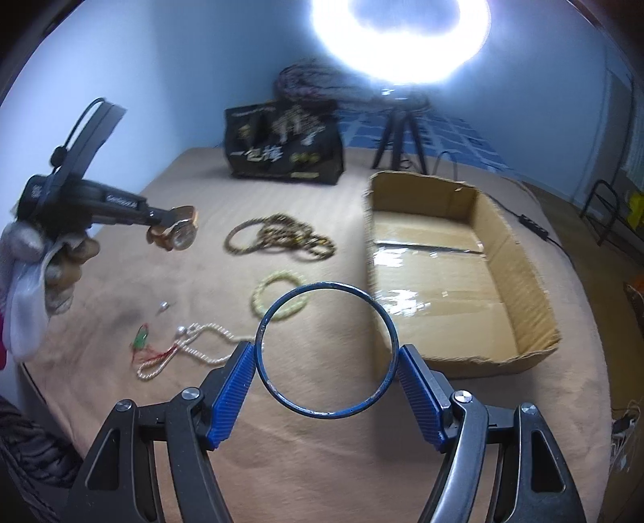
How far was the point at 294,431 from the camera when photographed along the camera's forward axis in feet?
0.55

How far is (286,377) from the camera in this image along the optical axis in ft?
0.66

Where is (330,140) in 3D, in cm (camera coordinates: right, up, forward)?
(1.0, 23.3, 36.8)

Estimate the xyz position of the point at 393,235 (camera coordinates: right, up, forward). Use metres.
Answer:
(0.088, 0.057, 0.306)

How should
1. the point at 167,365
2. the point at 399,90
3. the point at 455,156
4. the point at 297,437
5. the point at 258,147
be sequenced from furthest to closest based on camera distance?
the point at 455,156 > the point at 258,147 > the point at 399,90 > the point at 167,365 > the point at 297,437

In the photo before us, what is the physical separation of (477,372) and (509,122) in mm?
1787

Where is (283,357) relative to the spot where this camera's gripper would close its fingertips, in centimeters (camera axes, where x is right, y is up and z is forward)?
(-3.8, -3.3, 8.3)

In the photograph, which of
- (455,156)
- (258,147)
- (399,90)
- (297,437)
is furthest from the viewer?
(455,156)

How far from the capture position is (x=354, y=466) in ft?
0.49

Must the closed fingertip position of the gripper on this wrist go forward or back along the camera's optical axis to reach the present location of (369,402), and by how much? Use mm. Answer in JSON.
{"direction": "back", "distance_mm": 26}

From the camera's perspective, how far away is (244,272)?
0.28 m

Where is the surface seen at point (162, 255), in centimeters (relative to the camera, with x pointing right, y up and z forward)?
(-24.3, 3.7, 31.3)

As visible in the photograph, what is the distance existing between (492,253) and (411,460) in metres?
0.26

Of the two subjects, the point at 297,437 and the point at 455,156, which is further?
the point at 455,156

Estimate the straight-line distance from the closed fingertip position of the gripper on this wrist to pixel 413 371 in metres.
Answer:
0.05

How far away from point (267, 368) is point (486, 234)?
1.022 ft

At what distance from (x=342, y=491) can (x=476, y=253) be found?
0.31 meters

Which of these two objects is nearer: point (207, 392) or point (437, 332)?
point (207, 392)

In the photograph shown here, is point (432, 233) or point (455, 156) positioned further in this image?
point (455, 156)

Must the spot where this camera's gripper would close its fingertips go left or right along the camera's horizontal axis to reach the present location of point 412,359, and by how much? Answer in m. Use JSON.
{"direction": "right", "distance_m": 0.036}

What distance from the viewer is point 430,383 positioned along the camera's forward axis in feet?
0.26

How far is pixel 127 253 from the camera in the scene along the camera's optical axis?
324mm

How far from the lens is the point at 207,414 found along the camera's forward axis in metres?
0.06

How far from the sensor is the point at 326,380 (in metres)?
0.20

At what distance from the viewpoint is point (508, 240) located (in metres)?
0.23

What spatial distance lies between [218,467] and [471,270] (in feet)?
1.10

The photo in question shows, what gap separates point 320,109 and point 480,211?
0.981ft
